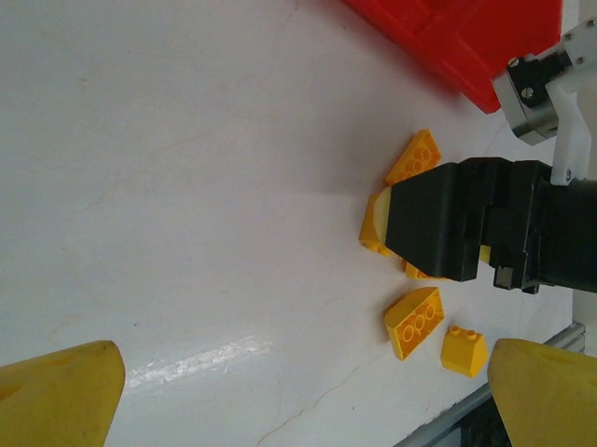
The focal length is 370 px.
Determine the distance from the point at 395,37 to the point at 158,241. I need it in inches. Reply in plain English.

The estimated distance from the point at 158,241 to the point at 395,37 is 8.5in.

Determine the distance from the point at 135,189 to the point at 273,372. I need it in inches. Reply in plain English.

The estimated distance from the point at 273,372 to the point at 135,189 is 5.7in.

Determine the distance from the point at 365,96 to the point at 570,264. I need it in inches. Reply in plain English.

The estimated distance from the point at 570,264 to the point at 365,96 is 7.1in.

From the camera, how far is the point at 164,100? I need it in inches. Reply in plain English.

The camera depth at the point at 164,100 is 7.5in.

Is the point at 158,241 farther from the camera than the point at 395,37? Return a boolean.

False

Can you tell me which is farther away, the point at 135,189 or the point at 365,96? Reply in plain English.

Of the two, the point at 135,189 and the point at 365,96, the farther is the point at 365,96.

Work out how far the point at 570,264 is from the camera's viewpoint. I need it in inches. Reply in plain English.

In camera coordinates, the point at 570,264 has a depth of 6.6in.

Estimate the distance from the camera to the point at 273,372. I need it in inches. Reply in plain English.

From the lens, the point at 273,372 is about 9.4in away.

